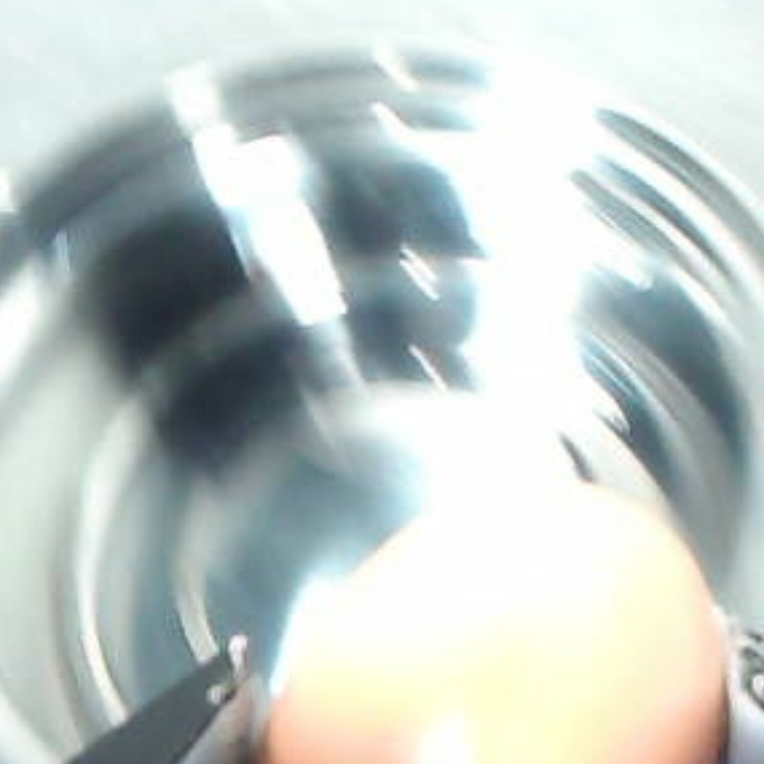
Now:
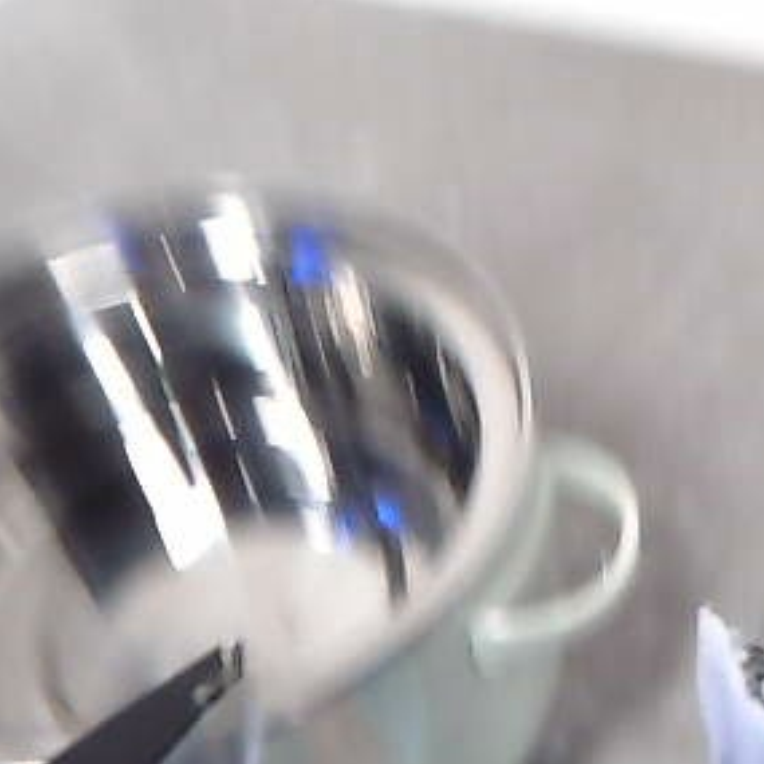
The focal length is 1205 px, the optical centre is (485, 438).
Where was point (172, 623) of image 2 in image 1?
[304, 509]
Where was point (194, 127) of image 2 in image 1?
out of view
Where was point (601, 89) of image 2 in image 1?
out of view
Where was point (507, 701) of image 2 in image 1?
out of view
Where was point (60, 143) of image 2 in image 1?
out of view
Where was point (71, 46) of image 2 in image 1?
out of view
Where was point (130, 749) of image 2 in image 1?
on the gripper
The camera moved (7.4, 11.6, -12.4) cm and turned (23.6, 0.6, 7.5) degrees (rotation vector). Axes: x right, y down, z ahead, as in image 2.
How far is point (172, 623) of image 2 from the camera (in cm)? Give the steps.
Match in image 1: (304, 509)
Lens distortion: small
Without the rotation = (304, 509) rotated by (-23.6, -0.6, -7.5) degrees = (315, 1079)
Shift in y = 1079 - 623 = 456 px
Pixels from centre = 1079 - 438 = 641 px
Depth = (focal length · move down - pixels from centre · move ahead) / shift = (1205 · 11.6 - 641 · (-12.4)) / 456 = (13978 - (-7948.4)) / 456 = 21926.4 / 456 = 48.1 cm
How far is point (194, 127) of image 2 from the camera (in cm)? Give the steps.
Match in image 1: out of view, so can't triangulate
Depth by eye ≈ 77.0 cm
